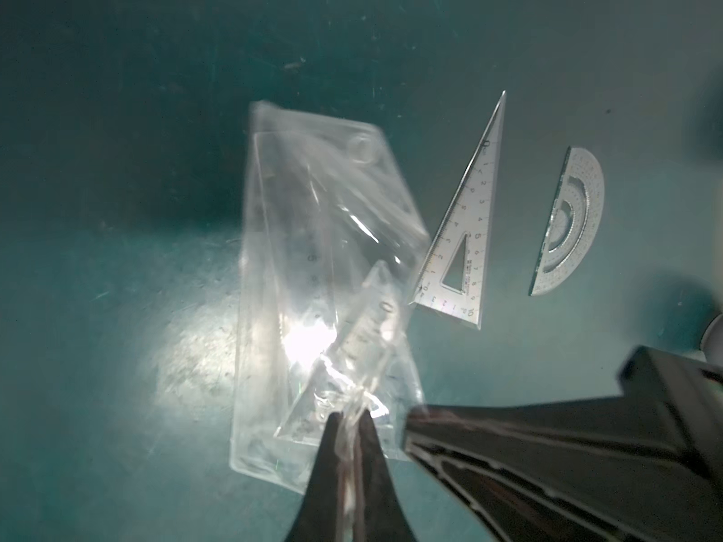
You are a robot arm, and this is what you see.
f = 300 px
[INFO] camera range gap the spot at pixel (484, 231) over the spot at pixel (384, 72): 55 mm
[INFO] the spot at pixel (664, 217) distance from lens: 269 mm
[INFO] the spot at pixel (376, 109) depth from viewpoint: 134 mm
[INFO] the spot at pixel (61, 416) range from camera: 119 mm
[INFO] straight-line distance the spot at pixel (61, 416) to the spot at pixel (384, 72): 192 mm
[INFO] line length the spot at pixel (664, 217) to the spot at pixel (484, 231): 200 mm
